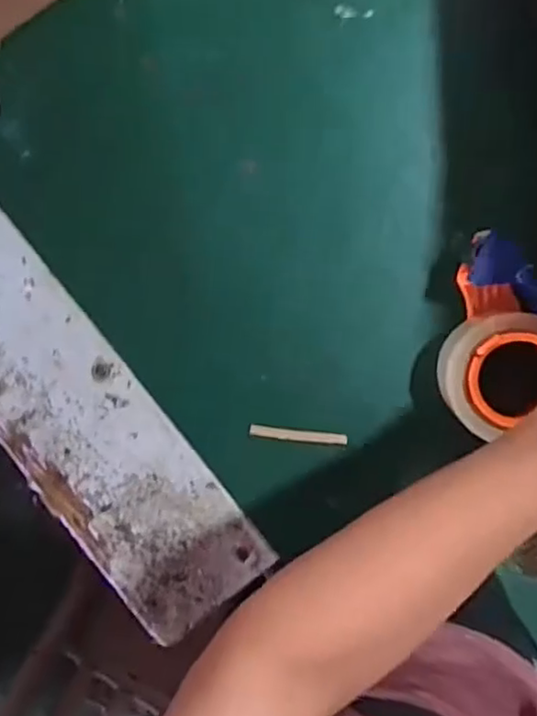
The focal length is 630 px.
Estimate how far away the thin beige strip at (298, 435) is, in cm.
55.7
